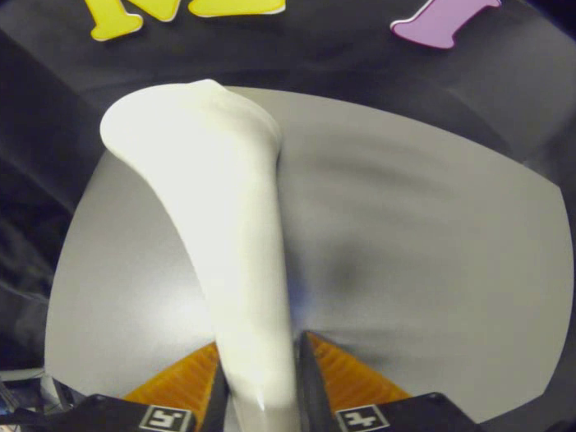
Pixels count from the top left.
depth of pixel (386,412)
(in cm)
Approximately 5.9 cm.
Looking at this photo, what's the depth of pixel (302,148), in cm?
Pixel (302,148) sits about 20.1 cm away.
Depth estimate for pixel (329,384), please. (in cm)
About 8.5 cm.
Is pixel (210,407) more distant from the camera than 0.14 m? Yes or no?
no
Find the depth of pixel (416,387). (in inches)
Around 5.1 in.
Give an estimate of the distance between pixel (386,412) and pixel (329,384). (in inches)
Approximately 1.2 in.
